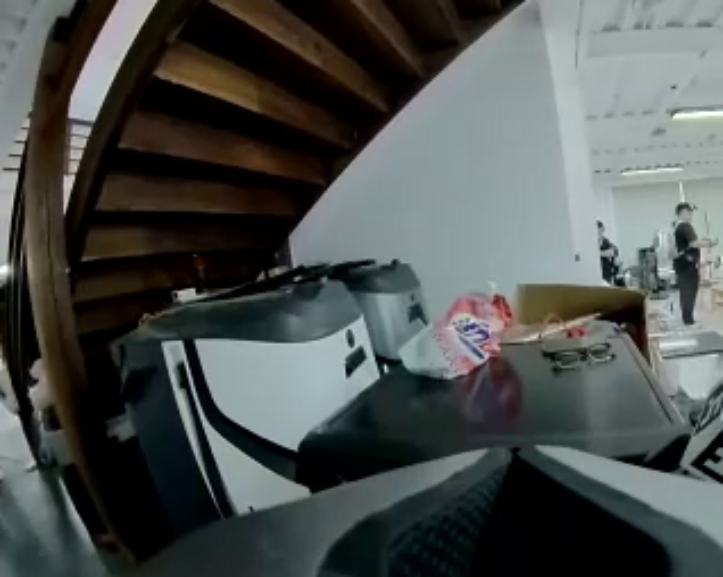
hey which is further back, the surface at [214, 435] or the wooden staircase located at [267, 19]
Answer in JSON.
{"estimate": "wooden staircase located at [267, 19]"}
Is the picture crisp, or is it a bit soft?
A bit soft and blurry
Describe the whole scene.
The view is indoors, beneath a staircase that curves up beside a pale wall. Bulky dark and light-coloured cases stand in front of it, and a crinkled bag and a pair of glasses rest on a dark surface. People are standing in a bright open area in the background on the right.
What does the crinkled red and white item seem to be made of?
Thin plastic
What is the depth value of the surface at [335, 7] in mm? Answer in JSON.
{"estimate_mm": 1150}
